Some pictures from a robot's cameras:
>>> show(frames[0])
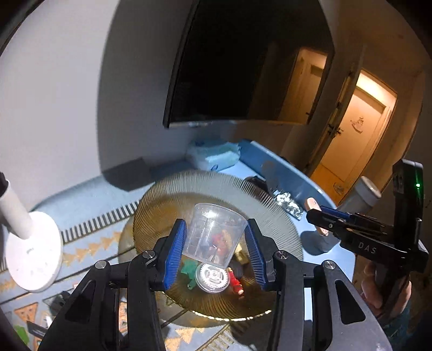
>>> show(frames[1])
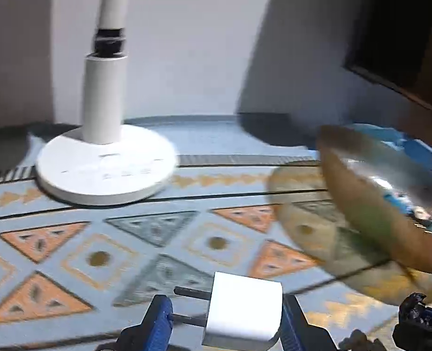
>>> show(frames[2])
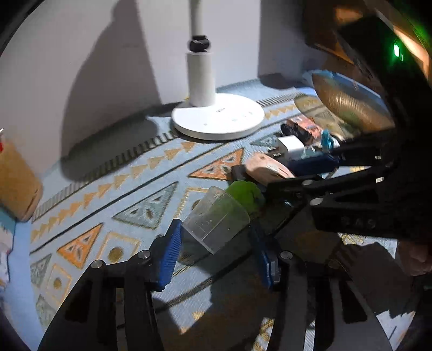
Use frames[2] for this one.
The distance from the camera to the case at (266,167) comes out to 15.5 cm.
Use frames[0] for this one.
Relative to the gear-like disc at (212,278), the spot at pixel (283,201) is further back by 24.2 cm.
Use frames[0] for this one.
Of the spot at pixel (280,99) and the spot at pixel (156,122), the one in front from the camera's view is the spot at pixel (156,122).
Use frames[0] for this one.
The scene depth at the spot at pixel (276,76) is 34.1 cm.
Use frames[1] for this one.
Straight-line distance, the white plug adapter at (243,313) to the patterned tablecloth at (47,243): 17.7 cm.
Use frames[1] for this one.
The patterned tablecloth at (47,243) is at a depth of 19.7 cm.
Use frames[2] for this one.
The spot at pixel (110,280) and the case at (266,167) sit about 15.3 cm from each other.
